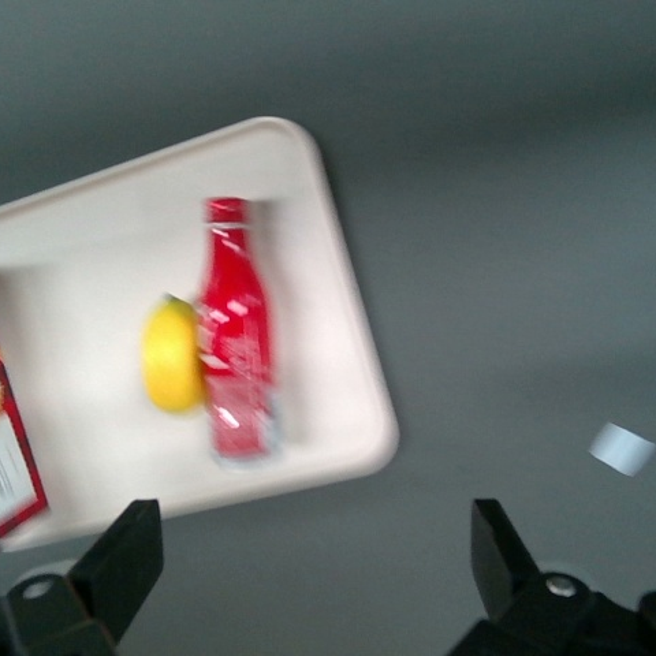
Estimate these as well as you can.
- How far away from the viewer does the bottle sit? Use inches. Reply in plain English.
- The bottle appears at a camera distance of 14 inches.
- How far to the left or right of where the gripper is pointing is the lemon? Use inches. Reply in plain English.
- With respect to the gripper tips, the lateral displacement of the lemon is 4 inches left.
- Is the robot's tool lined up with the tray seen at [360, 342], allowing 2 inches of error? (yes/no)
- yes
- What's the distance from my viewpoint to the lemon? Use inches. Reply in plain English.
- The lemon appears at a camera distance of 14 inches.
